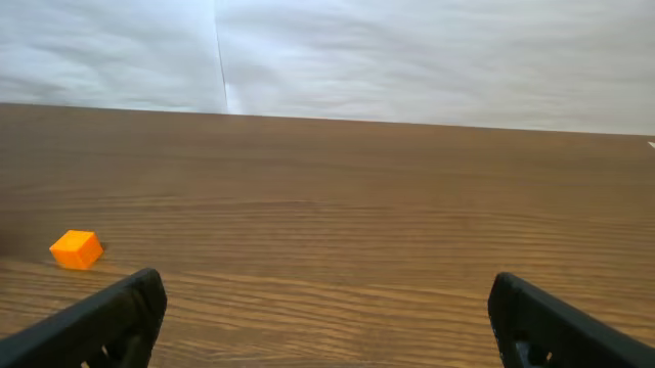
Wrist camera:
Depth reading at the surface at (x=579, y=227), in cm? Return JSON.
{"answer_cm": 38.6}
How much distance lies between the surface at (x=521, y=103) and the surface at (x=223, y=50), point to point, in cm? Return JSON.
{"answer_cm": 53.0}
Tell me the distance between the surface at (x=50, y=313) and the surface at (x=386, y=19). Use cm. Return JSON.
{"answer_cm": 55.9}
Give me the depth of the surface at (x=459, y=343). Use cm. Return JSON.
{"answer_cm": 26.6}
what is distance of the surface at (x=523, y=35) to the camera
Use cm. Return JSON.
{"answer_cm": 52.6}
Along the viewing direction, how far away is the surface at (x=386, y=19), in cm? Return JSON.
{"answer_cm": 53.3}
Is the surface at (x=50, y=313) in front of the surface at (x=223, y=50), as seen from the camera? Return JSON.
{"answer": true}
How far does the surface at (x=521, y=103) lie from the point of view of this shot, in cm? Return JSON.
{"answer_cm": 58.6}
